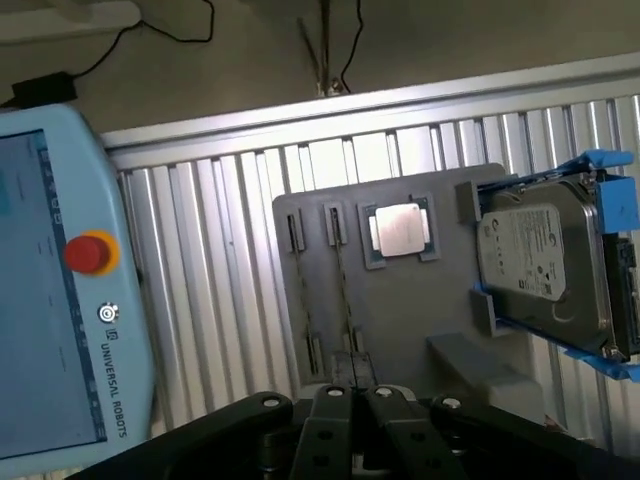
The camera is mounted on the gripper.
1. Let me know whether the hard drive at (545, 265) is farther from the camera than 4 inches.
Yes.
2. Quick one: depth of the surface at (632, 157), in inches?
7.3 inches or so.
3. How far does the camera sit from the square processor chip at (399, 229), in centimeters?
Somewhere near 33.2 centimeters.
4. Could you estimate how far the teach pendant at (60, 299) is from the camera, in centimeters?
The teach pendant at (60, 299) sits about 32.1 centimeters away.
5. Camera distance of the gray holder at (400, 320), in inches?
Maybe 13.7 inches.
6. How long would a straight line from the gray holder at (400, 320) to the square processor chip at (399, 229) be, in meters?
Somewhere around 0.081 meters.
